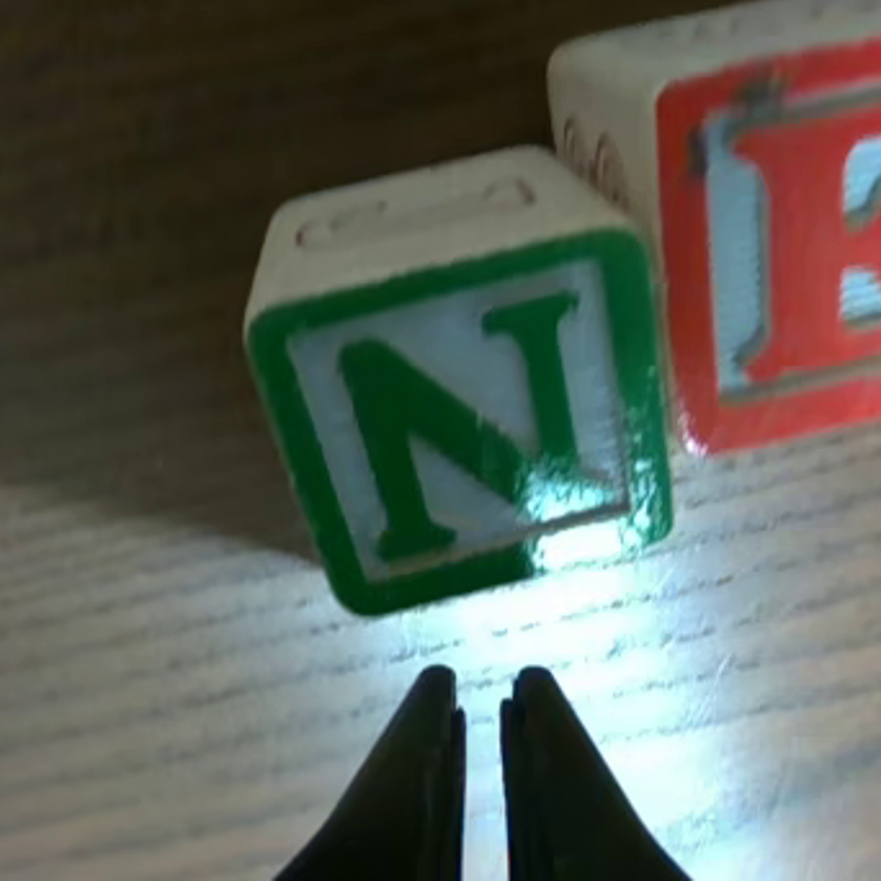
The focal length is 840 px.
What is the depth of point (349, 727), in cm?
11.7
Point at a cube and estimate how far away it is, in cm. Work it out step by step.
Pixel: (452, 331)
Edge pixels: (271, 423), (656, 327)
Span in the image = √((656 - 271)² + (423 - 327)²) = 397 px
Actual span ≈ 2.8 cm
Depth = focal length · actual span / span in the image = 840 · 2.8 / 397 = 5.9 cm
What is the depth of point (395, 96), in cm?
8.0
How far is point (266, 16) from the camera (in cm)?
7.5
